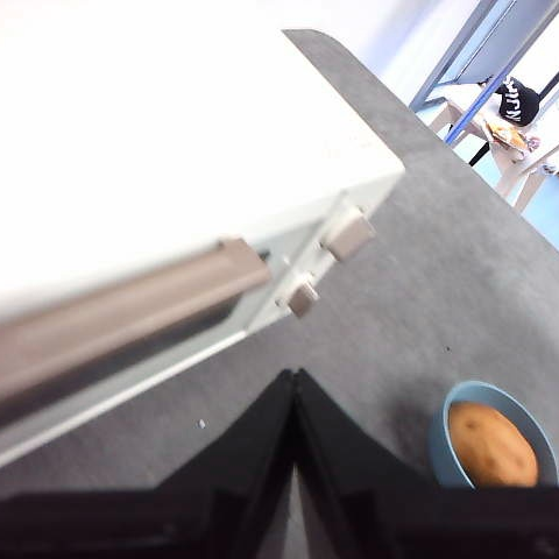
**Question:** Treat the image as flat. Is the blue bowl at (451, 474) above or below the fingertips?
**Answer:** Below.

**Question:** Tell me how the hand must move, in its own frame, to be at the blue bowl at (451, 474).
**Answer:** 126 millimetres to the right / 224 millimetres down / 239 millimetres forward.

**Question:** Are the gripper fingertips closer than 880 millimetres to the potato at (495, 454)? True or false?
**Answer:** True.

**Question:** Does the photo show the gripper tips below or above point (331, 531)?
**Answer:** Above.

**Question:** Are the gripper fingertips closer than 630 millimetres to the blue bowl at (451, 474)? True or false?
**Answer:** True.

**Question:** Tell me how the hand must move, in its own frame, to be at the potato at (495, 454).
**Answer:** 167 millimetres to the right / 220 millimetres down / 258 millimetres forward.

